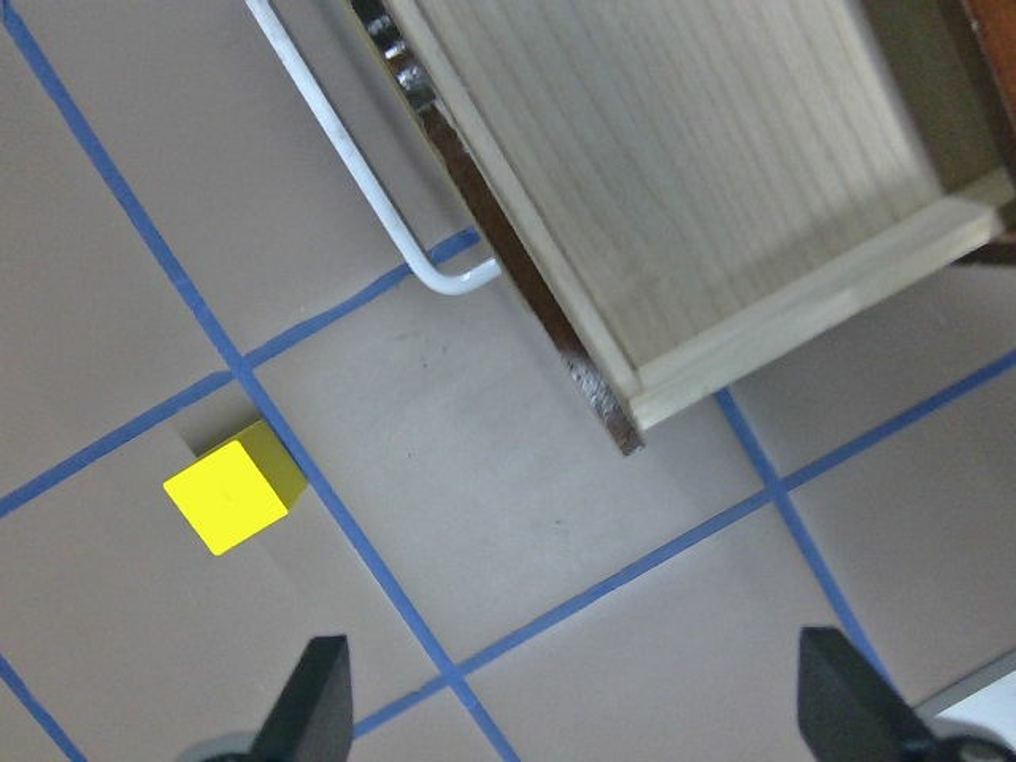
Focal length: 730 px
Query: How wide must the gripper open to fit around the block?
Result: 63 mm
Query: Let me know the depth of the block.
Result: 388 mm
